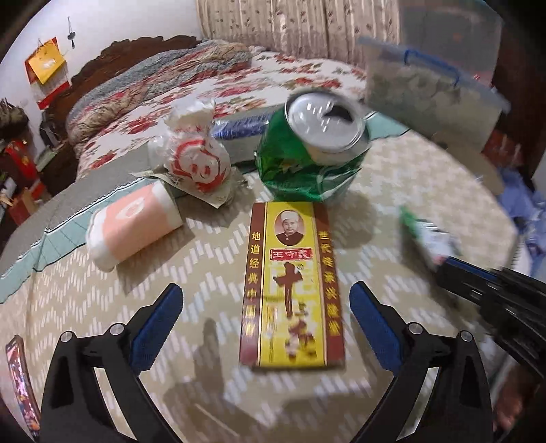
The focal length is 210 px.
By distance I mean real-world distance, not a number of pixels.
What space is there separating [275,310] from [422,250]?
137 millimetres

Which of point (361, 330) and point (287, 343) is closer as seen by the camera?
point (287, 343)

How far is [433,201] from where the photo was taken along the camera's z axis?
0.193m

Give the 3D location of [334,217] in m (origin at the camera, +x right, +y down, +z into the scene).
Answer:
(0.062, -0.011, 0.186)

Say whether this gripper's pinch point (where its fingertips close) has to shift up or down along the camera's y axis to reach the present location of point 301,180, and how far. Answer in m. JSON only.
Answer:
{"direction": "up", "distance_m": 0.077}

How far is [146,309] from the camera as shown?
81mm

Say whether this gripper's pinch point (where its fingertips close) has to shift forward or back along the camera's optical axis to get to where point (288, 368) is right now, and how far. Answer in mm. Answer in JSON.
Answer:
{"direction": "back", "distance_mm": 18}

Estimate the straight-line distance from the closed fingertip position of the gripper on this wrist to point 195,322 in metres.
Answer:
0.061

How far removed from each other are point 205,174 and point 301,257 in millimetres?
100

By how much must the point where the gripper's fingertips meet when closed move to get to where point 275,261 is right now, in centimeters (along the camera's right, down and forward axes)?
(0.5, -1.4, 0.4)

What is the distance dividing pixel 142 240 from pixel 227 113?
54.6 centimetres

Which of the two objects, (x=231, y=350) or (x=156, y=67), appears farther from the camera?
(x=156, y=67)

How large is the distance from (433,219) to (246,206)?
204 millimetres

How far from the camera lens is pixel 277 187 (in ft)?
0.583

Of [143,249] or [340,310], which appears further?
[143,249]

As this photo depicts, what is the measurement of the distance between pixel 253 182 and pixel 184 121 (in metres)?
0.103

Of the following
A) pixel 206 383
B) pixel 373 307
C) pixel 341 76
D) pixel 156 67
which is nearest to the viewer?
pixel 373 307

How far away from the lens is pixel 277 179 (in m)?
0.177

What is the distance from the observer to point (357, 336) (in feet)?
0.395

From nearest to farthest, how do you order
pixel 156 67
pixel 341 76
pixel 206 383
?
pixel 206 383 → pixel 341 76 → pixel 156 67

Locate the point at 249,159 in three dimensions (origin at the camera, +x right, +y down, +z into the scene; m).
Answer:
(-0.021, -0.079, 0.228)

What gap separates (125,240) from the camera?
136 millimetres

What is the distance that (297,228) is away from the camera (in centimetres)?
15.0

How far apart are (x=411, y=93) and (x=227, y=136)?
53.1cm

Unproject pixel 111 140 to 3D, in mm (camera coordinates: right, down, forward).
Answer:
(-636, -361, 617)

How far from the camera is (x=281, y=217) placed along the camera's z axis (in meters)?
0.157

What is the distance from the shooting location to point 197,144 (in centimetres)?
14.7
